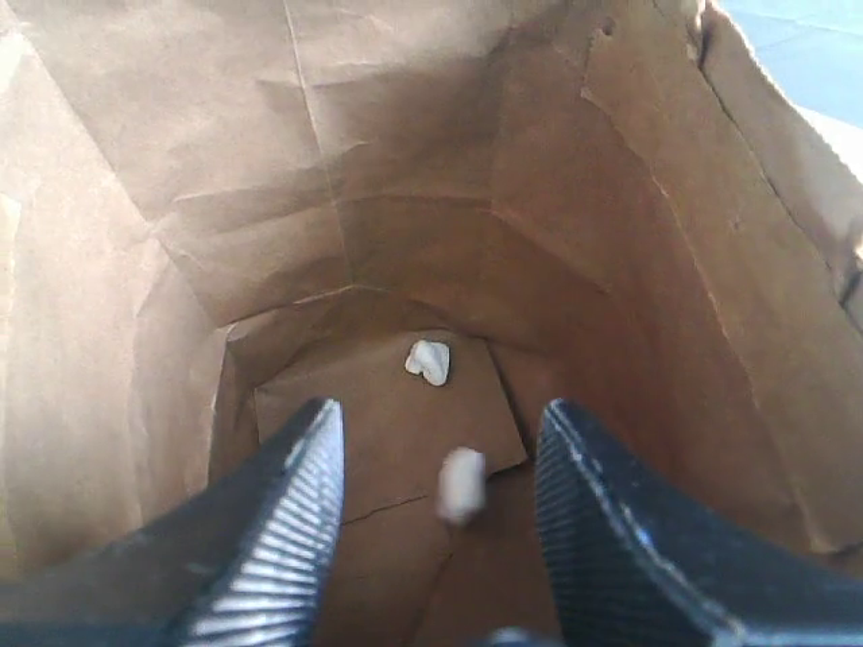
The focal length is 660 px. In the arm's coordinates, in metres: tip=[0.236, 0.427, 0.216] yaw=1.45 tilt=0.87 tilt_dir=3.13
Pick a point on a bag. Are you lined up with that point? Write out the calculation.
Bag: at (405, 201)
Going straight down, the gripper lands at: (477, 597)
Offset right in the image ≈ -0.025 m
Offset up in the image ≈ 0.145 m
Image right, in the arm's axes = (cos(yaw), sin(yaw)) = (cos(1.45), sin(1.45)) = (0.121, 0.993)
Image up, in the arm's axes = (-sin(yaw), cos(yaw)) = (-0.993, 0.121)
Move = offset right × image right + offset up × image up = -0.025 × (0.121, 0.993) + 0.145 × (-0.993, 0.121) = (-0.147, -0.007) m
Target = tip + move = (0.236, 0.427) + (-0.147, -0.007) = (0.089, 0.420) m
Length of the move = √((-0.147)² + (-0.007)²) = 0.147 m
Lined up (within 0.02 m)? 0.147 ≥ 0.02, so no
